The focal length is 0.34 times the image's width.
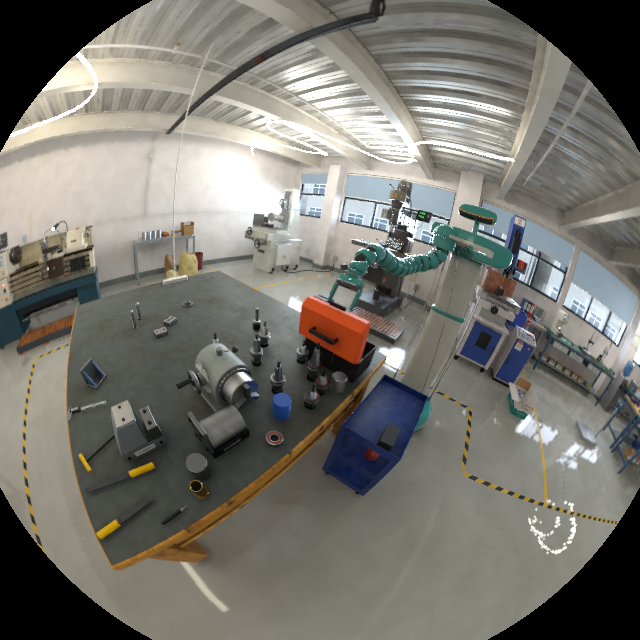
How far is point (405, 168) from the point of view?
4.030m

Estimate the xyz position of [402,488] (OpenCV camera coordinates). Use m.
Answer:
(0.583, 1.191, 1.136)

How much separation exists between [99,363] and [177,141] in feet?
16.087

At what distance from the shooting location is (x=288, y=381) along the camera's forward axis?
964mm

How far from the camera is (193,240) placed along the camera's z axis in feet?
12.842

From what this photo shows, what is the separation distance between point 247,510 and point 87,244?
14.389ft

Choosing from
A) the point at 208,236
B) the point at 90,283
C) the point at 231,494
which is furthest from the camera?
the point at 208,236

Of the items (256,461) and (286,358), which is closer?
(256,461)

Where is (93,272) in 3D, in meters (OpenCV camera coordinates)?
(-3.516, -0.737, 1.997)

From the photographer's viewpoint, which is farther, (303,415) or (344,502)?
(344,502)

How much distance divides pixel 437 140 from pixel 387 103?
1776 millimetres

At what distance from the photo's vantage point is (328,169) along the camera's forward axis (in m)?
5.202

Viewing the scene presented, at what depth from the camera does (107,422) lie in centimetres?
48.5

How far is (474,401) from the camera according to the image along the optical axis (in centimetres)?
202.2

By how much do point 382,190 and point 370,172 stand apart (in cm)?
61.1

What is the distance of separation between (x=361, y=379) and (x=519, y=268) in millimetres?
3236

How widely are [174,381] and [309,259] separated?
20.099 feet

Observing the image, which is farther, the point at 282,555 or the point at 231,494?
the point at 282,555

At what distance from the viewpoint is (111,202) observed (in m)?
2.366

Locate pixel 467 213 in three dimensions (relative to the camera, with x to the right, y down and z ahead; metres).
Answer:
(0.876, -0.633, 0.977)

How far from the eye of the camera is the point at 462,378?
2.419 m

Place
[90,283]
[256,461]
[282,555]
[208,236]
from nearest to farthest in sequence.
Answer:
[256,461]
[282,555]
[90,283]
[208,236]

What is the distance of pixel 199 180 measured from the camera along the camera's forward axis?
3725 mm
